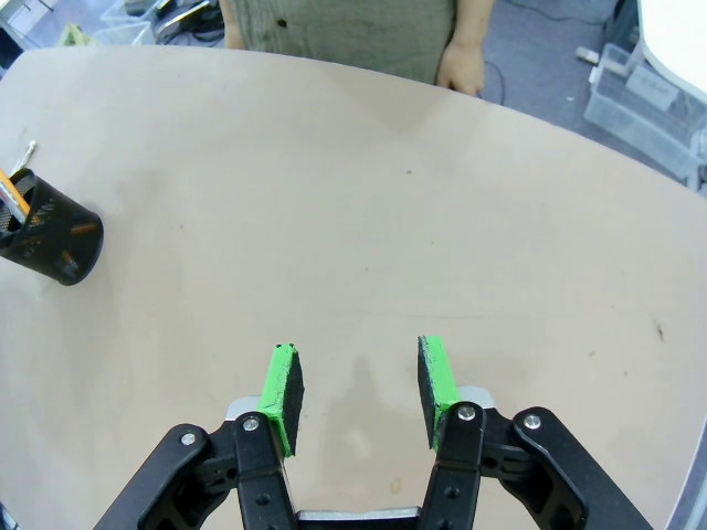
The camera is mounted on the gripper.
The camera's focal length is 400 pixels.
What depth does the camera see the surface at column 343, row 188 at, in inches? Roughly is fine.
12 inches.

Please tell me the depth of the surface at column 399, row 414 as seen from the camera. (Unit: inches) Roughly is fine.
10 inches.

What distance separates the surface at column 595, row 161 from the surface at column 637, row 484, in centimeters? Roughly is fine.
26 centimeters.

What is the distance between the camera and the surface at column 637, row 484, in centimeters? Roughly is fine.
21 centimeters.

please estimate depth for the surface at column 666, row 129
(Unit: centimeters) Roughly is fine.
111 centimeters.

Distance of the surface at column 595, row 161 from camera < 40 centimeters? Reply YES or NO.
YES.

